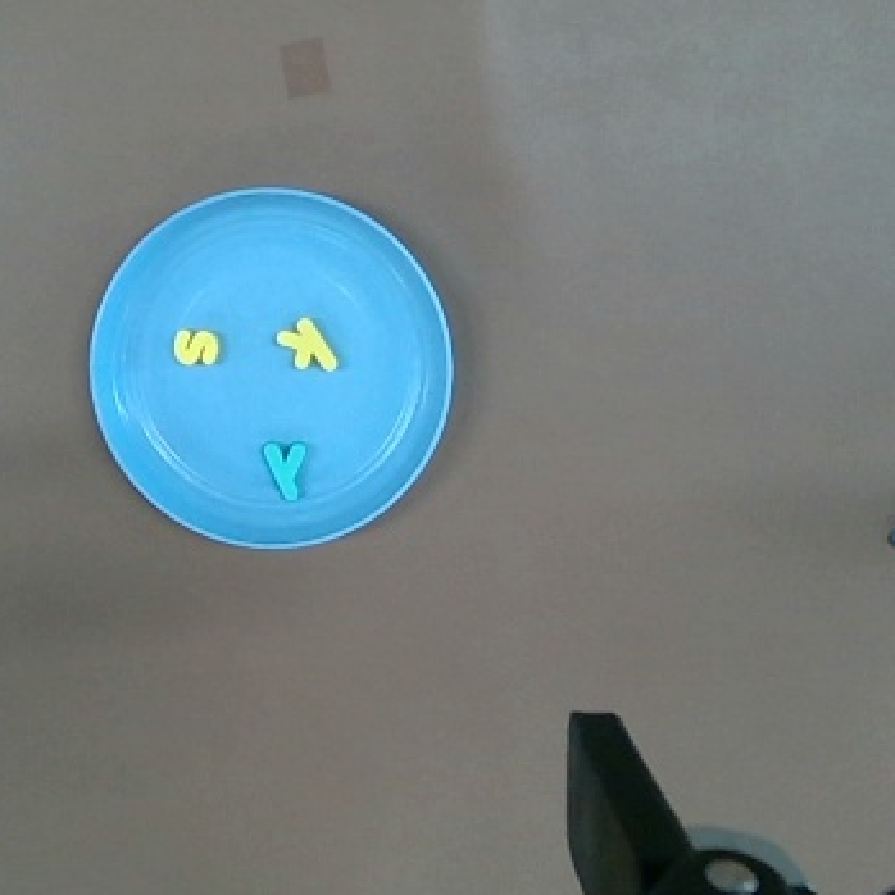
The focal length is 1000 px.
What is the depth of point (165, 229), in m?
0.54
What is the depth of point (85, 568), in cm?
58.0
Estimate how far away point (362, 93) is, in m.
0.55
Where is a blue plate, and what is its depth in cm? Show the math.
Location: (142, 437)
Edges: (142, 239), (400, 496)
Apparent size = sqrt((400 - 142)^2 + (496 - 239)^2) = 364 px
Physical size ≈ 19.9 cm
Distance from the camera = focal length * physical size / apparent size = 1000 * 19.9 / 364 = 54.7 cm
